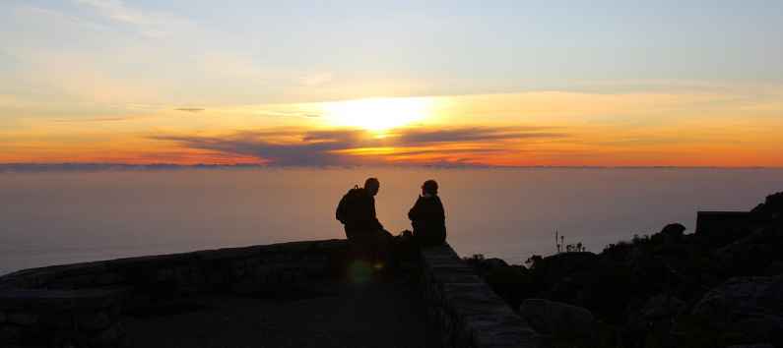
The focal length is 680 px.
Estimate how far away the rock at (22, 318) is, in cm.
569.1
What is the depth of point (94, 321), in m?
5.719
